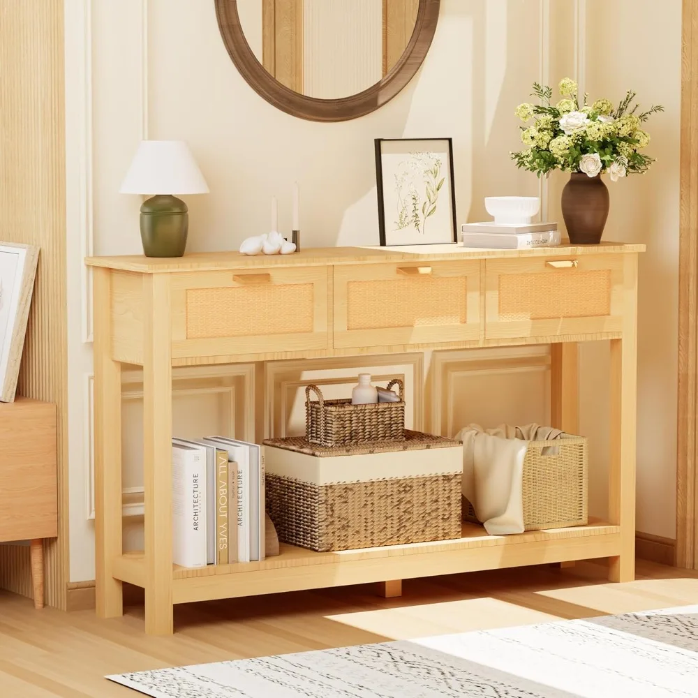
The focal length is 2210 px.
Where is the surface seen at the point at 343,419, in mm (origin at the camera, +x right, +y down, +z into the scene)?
(-17, 197, 6154)

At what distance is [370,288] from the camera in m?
5.95

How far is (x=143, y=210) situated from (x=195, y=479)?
731 millimetres

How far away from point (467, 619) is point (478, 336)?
808mm

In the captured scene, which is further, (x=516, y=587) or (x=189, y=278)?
(x=516, y=587)

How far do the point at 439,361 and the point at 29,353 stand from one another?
1363 millimetres

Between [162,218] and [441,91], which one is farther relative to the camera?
[441,91]

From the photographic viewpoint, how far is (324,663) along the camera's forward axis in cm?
521

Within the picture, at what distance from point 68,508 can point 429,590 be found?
1108mm

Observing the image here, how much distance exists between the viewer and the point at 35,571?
6.12 meters

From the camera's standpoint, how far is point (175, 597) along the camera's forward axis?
5692mm

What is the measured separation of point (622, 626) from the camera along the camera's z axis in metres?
5.77

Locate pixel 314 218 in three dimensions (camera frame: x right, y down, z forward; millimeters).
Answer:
(-103, -392, 6620)

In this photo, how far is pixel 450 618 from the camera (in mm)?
5960

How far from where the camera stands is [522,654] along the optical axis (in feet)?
17.6

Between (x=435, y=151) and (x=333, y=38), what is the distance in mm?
508

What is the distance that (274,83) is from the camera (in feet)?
21.1

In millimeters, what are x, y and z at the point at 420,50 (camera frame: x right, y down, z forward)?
(219, -915, 6783)

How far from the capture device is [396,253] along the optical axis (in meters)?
6.01

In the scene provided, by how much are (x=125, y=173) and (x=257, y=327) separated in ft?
2.27
